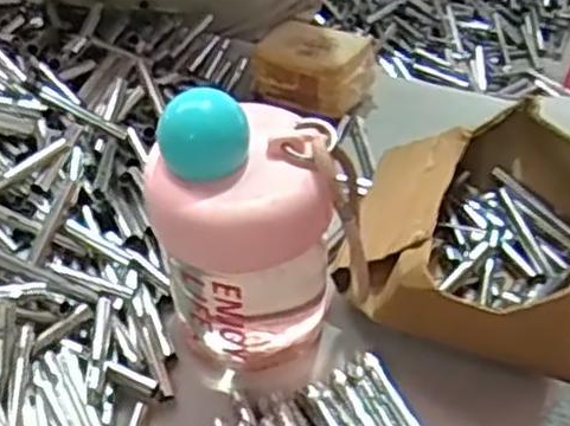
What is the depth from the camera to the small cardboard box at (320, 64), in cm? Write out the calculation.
Edges: (250, 69), (376, 69)
Actual size across the view ≈ 9.4 cm
Size in pixels = 376 - 250 = 126 px
Focal length ≈ 840 px
Distance = focal length * actual size / size in pixels = 840 * 9.4 / 126 = 62.7 cm
